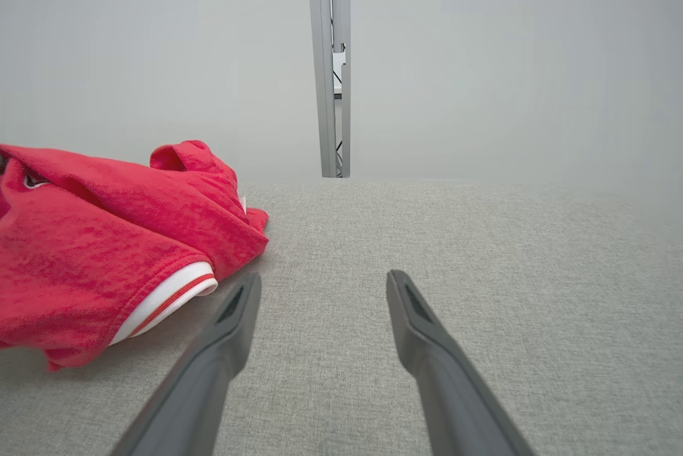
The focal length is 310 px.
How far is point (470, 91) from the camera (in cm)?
59.3
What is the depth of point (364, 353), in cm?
18.4
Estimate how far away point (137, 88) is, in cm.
66.3
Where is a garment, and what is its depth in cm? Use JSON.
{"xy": [86, 253], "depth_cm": 15.2}
